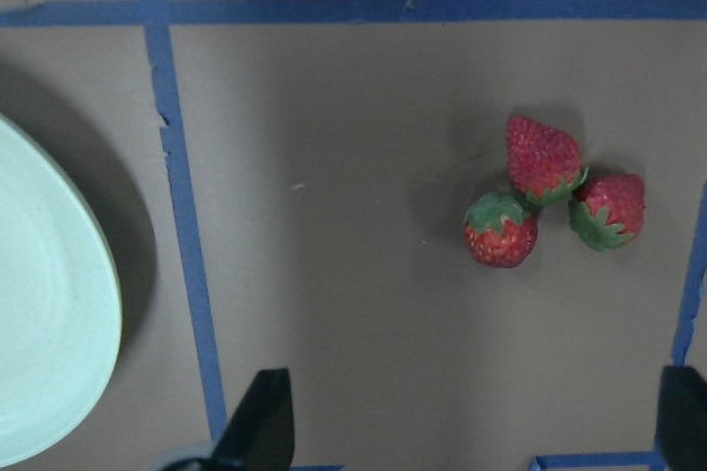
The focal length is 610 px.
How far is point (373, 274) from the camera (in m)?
0.288
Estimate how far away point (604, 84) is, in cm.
25.9
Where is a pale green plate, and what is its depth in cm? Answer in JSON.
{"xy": [59, 285], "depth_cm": 27.2}
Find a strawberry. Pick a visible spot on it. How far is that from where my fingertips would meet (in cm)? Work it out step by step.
Where the fingertips would meet: at (473, 386), depth ≈ 15.9 cm
Strawberry: at (502, 226), depth ≈ 25.3 cm
Forward = object depth − fingertip depth = 25.3 − 15.9 = 9.4 cm
Right of the fingertips ≈ 1.9 cm
Down from the fingertips ≈ -4.3 cm
Distance = √(forward² + right² + down²) = √(9.4² + 1.9² + (-4.3)²) = 10.5 cm
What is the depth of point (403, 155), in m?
0.267
